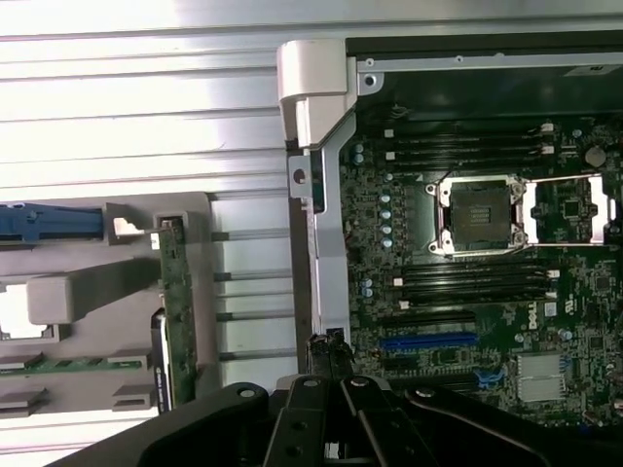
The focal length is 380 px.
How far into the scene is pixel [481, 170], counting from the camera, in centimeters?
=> 36.0 centimeters
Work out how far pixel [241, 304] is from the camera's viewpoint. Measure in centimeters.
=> 37.8 centimeters
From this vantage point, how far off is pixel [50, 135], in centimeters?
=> 36.8 centimeters
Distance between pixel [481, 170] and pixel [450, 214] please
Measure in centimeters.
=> 5.1 centimeters
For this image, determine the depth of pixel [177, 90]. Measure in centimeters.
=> 36.8 centimeters
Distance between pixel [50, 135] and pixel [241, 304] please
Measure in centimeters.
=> 24.8 centimeters
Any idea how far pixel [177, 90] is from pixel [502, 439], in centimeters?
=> 38.1 centimeters
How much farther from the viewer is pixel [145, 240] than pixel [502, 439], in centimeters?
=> 28.5 centimeters
